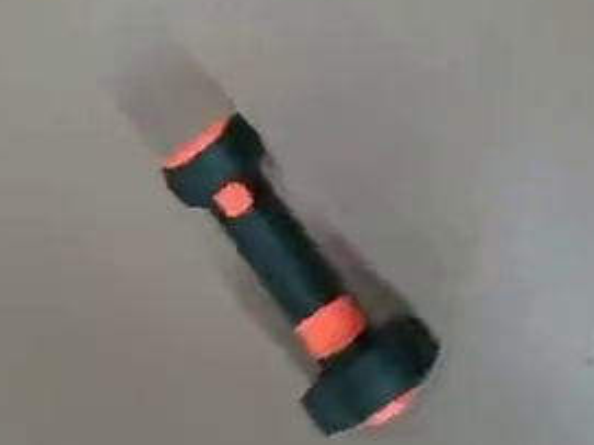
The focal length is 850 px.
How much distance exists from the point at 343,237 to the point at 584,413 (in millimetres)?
182

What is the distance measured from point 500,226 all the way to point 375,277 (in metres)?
0.076

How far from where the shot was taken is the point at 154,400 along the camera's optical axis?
1.662 feet

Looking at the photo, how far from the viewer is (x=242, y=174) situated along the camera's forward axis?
1.352 ft

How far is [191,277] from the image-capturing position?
1.605 ft

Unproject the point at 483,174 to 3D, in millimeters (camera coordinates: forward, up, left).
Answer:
(478, 27, -104)

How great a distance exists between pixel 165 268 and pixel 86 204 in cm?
5.7

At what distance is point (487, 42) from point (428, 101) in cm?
4.4

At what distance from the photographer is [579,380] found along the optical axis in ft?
1.662

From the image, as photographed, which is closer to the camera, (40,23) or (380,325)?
(40,23)

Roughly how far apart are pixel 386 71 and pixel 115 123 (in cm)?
15.2

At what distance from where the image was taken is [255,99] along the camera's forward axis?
1.530ft

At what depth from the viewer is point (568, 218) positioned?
1.589 feet

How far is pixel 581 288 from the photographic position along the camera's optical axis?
494mm

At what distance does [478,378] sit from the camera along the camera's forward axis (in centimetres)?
50.6

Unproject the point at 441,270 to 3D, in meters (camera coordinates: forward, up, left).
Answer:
(0.491, -0.028, -0.083)

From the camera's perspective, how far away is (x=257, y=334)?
0.498 m

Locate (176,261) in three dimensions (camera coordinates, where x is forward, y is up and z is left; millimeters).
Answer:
(487, -23, 69)

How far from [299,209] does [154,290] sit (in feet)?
0.315

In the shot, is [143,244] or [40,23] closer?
[40,23]
